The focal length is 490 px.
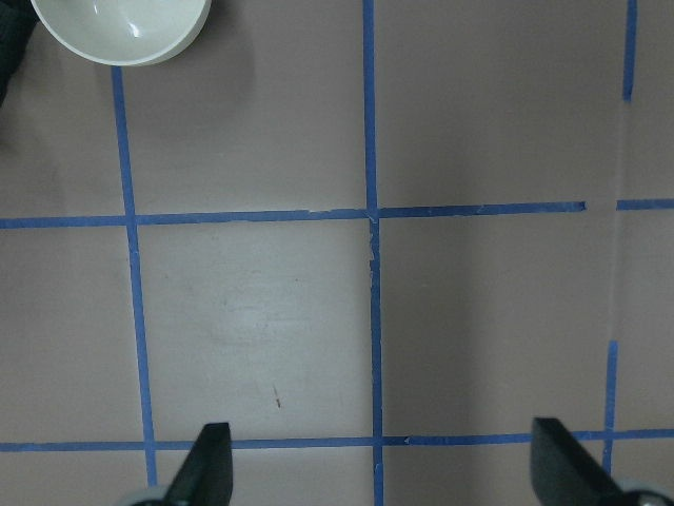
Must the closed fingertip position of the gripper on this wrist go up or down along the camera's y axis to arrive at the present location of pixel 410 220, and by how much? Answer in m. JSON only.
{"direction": "up", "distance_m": 0.091}

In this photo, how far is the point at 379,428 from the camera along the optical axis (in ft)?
1.680

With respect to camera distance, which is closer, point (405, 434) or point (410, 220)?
point (410, 220)

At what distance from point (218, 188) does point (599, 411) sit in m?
0.452

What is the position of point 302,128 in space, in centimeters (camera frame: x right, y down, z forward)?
(-3.6, -12.2, 47.0)

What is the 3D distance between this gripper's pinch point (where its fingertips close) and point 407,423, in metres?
0.374

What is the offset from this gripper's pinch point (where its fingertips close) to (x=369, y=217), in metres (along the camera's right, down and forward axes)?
(0.016, -0.094, 0.321)

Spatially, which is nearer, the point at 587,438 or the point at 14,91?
the point at 14,91

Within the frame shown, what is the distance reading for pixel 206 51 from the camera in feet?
1.518

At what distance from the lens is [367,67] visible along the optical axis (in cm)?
46.1

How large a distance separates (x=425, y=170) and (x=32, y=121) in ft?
1.266

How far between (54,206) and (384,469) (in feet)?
1.420

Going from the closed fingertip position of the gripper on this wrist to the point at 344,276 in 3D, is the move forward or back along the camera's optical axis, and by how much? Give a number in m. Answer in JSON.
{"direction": "forward", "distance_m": 0.329}

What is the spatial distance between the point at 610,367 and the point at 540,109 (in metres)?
0.270

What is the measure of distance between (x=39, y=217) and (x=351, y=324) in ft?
1.080

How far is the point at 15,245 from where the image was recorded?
0.490 meters

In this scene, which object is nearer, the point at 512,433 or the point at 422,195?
the point at 422,195

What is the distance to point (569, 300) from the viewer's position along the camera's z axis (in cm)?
49.0

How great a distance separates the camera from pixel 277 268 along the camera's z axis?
1.606 feet

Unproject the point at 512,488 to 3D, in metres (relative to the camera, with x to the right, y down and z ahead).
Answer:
(0.184, 0.249, 0.519)

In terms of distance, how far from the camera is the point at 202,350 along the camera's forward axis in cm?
50.3

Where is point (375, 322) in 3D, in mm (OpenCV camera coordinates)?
(36, 68, 496)

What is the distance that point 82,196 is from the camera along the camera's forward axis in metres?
0.482

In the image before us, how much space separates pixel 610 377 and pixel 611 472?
106mm

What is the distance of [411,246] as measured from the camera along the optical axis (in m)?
0.484
